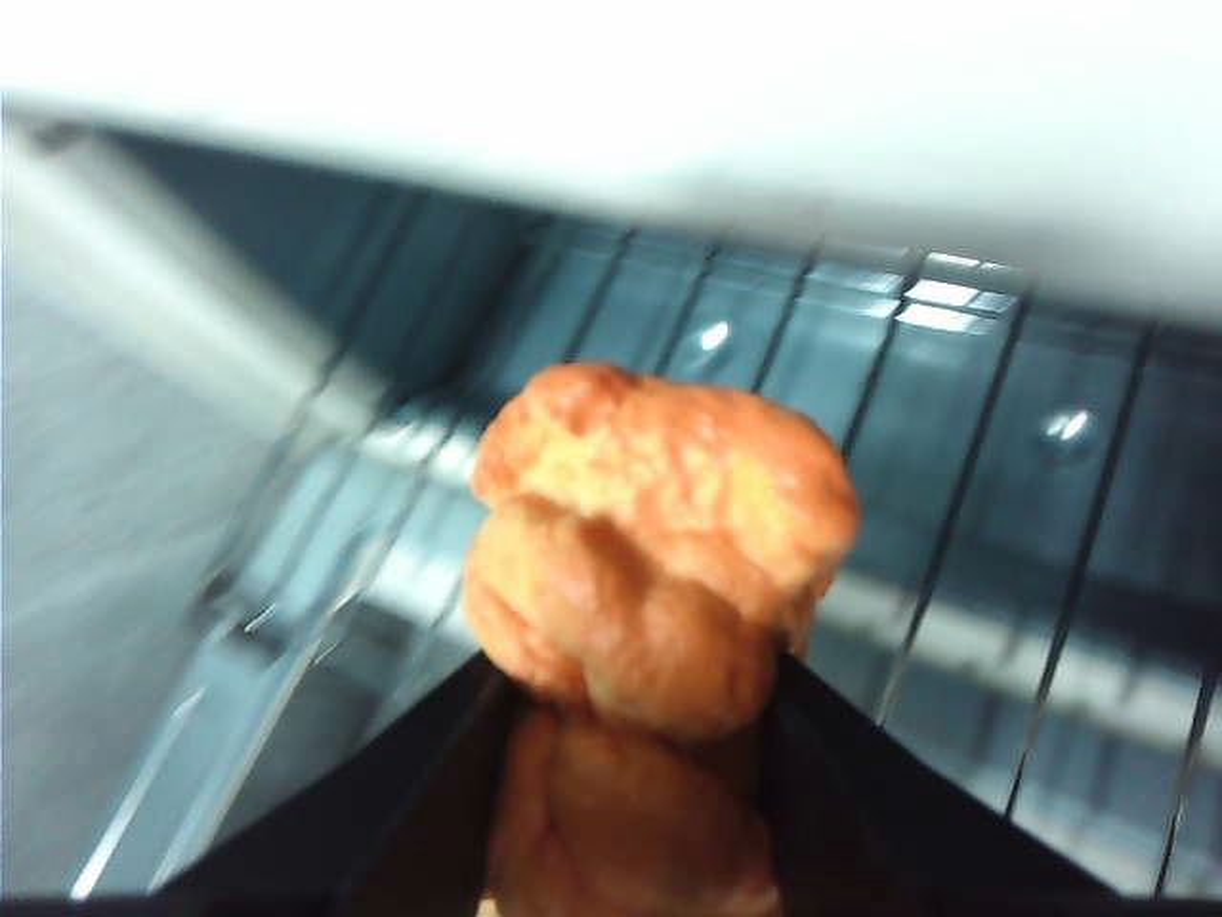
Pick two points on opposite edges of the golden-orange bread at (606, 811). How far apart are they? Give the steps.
Real size ≈ 2.9 cm
Opposite edges: (497, 811), (753, 811)
Size in pixels = 753 − 497 = 256 px
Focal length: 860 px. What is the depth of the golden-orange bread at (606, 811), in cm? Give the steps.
Distance from the camera = focal length × real size ÷ size in pixels = 860 × 2.9 ÷ 256 = 9.7 cm
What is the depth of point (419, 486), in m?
0.284
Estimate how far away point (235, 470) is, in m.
0.324
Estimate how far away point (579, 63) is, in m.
0.101
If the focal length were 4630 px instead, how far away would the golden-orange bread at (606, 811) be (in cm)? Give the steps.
Distance from the camera = focal length × real size ÷ size in pixels = 4630 × 2.9 ÷ 256 = 52.4 cm
